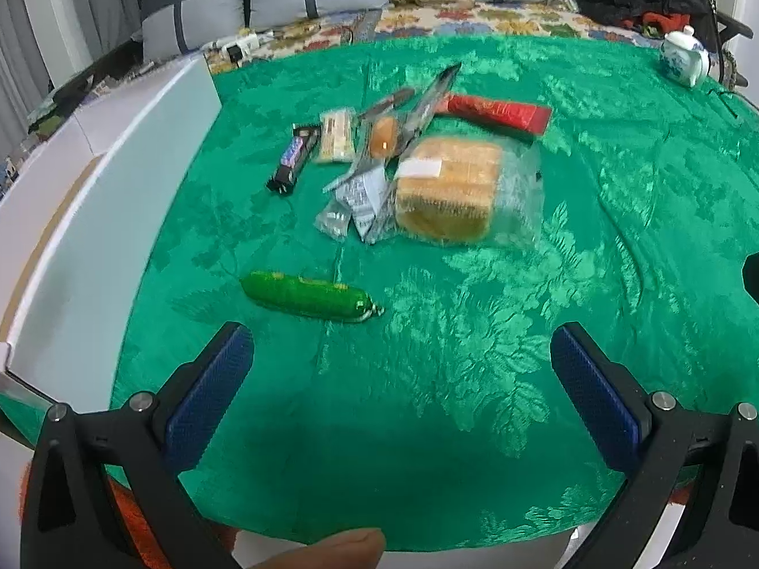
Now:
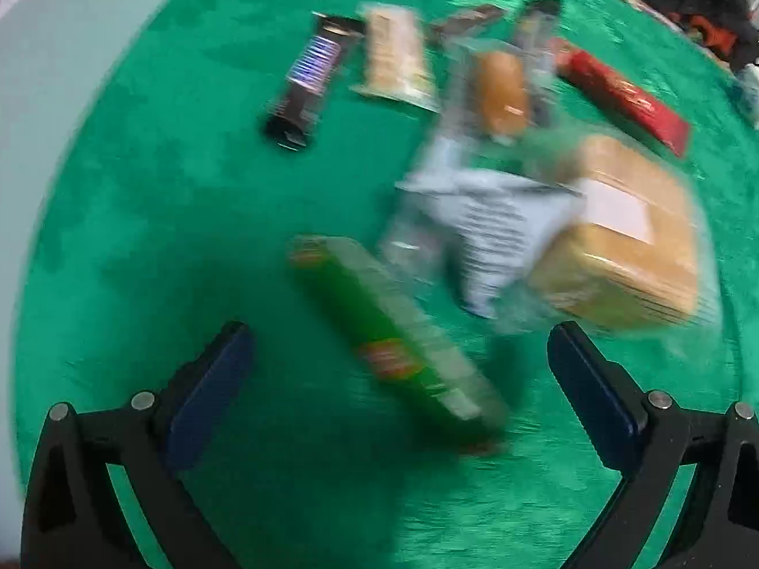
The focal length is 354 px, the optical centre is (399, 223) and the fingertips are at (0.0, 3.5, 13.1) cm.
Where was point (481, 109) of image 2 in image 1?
[370, 150]
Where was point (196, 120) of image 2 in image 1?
[237, 191]
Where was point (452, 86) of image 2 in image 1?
[360, 145]
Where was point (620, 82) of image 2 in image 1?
[482, 104]
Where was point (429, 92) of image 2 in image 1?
[350, 152]
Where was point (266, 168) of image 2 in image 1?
[273, 204]
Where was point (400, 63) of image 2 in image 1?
[337, 142]
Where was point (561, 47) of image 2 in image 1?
[445, 98]
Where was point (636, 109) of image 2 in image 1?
[495, 116]
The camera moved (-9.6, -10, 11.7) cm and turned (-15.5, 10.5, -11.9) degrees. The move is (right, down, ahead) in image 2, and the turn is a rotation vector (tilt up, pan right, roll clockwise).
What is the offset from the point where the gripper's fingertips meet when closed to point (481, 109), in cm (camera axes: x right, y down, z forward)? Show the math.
Same point in image 1: (370, 150)
Lens distortion: small
Without the rotation = (370, 150) rotated by (15.5, -10.5, 11.9) degrees = (325, 25)
Parallax in x = 325 − 481 = -156 px
Pixels from centre = 325 − 399 = -74 px
Depth = (focal length × move right − pixels from centre × move ahead) / parallax = (354 × (-9.6) − (-74) × 11.7) / (-156) = (-3398.4 − (-865.8)) / (-156) = -2532.6 / (-156) = 16.2 cm
Right of the camera ≈ 4.0 cm
Down from the camera ≈ -5.5 cm
From the fingertips = (right, down, depth) − fingertips = (4.0, -5.5, 16.2) − (0.0, 3.5, 13.1) = (4.0, -9.0, 3.1) cm
Between the fingers? no
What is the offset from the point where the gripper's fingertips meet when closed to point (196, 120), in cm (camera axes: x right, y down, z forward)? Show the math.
Same point in image 1: (237, 191)
Lens distortion: noticeable, but triangulation still works here
Without the rotation = (237, 191) rotated by (15.5, -10.5, 11.9) degrees = (156, 32)
Parallax in y = 32 − 120 = -88 px
Pixels from centre = 32 − 223 = -191 px
Depth = (focal length × move down − pixels from centre × move ahead) / parallax = (354 × (-10) − (-191) × 11.7) / (-88) = (-3540 − (-2234.7)) / (-88) = -1305.3 / (-88) = 14.8 cm
Right of the camera ≈ -10.0 cm
Down from the camera ≈ -5.1 cm
From the fingertips = (right, down, depth) − fingertips = (-10.0, -5.1, 14.8) − (0.0, 3.5, 13.1) = (-10.0, -8.6, 1.7) cm
Between the fingers? no
